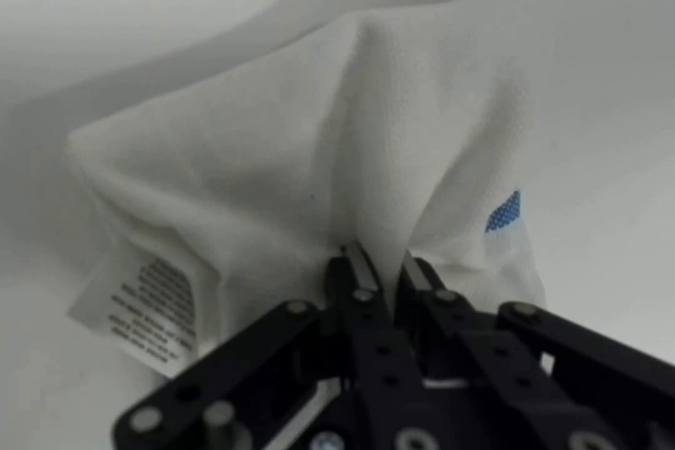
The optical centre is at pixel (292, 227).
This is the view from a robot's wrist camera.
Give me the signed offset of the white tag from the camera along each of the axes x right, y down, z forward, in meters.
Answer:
(-0.057, 0.028, 0.162)
